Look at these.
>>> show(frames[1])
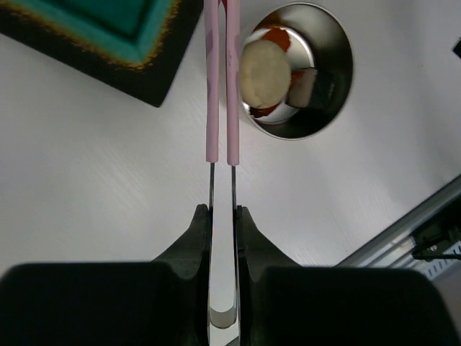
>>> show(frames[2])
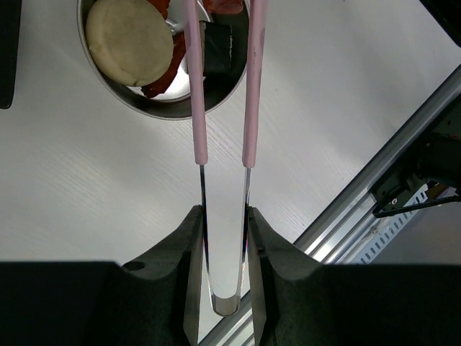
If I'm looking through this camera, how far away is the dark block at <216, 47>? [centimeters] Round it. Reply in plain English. About 21 centimetres from the camera.
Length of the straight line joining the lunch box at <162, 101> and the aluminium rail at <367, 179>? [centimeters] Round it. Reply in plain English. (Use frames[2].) Approximately 29 centimetres.
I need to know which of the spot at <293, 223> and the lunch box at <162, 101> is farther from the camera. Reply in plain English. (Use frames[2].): The spot at <293, 223> is farther.
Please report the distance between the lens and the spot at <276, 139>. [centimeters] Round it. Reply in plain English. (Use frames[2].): About 31 centimetres.
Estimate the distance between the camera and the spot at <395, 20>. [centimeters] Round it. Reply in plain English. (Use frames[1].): The spot at <395, 20> sits about 32 centimetres away.
